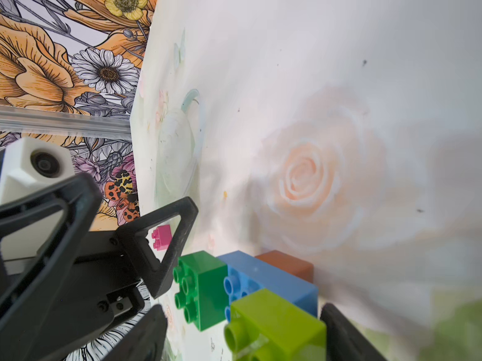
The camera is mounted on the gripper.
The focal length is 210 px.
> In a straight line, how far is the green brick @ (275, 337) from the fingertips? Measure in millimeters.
30
